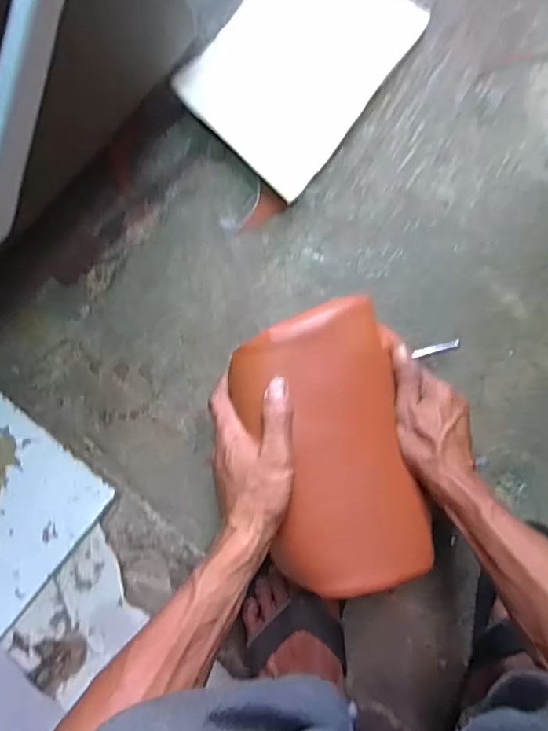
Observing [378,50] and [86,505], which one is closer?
[378,50]

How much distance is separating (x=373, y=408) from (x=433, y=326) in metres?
0.133

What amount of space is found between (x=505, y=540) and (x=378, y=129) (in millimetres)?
399

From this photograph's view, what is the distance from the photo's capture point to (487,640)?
0.535 meters

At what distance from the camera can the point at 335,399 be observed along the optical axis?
46.7 centimetres

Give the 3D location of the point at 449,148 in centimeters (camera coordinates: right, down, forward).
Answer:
(17.5, -21.5, 53.7)

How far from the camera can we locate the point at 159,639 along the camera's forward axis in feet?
1.292

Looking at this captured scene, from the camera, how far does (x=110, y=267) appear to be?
0.595 meters

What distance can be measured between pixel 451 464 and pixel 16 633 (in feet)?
1.699

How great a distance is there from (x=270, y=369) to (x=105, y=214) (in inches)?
10.67

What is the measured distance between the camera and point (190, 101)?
1.722ft

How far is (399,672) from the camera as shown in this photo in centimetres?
58.5

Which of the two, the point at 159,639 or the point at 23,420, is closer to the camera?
the point at 159,639

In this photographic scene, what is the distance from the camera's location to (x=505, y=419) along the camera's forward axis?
0.551 m

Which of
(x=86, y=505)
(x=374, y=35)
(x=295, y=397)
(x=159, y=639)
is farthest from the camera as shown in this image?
(x=86, y=505)

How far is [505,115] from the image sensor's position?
0.528 m

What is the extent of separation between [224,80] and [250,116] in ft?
0.135

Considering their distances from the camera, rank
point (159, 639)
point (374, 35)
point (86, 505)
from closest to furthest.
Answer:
point (159, 639), point (374, 35), point (86, 505)

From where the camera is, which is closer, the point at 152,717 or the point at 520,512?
the point at 152,717

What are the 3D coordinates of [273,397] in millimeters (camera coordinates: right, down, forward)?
(1, 26, 437)

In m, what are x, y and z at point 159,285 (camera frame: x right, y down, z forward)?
(-0.121, -0.084, 0.587)

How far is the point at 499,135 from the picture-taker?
1.740 feet

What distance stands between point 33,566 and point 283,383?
38.7 centimetres
